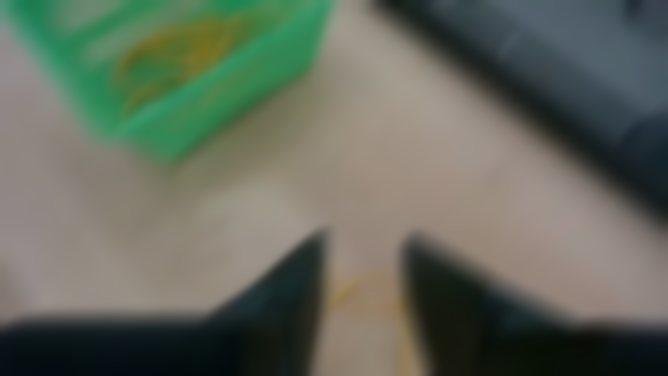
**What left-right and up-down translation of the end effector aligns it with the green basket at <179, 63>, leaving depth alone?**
left by 11.8 centimetres and up by 5.6 centimetres

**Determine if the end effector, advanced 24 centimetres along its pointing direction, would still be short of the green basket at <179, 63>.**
no

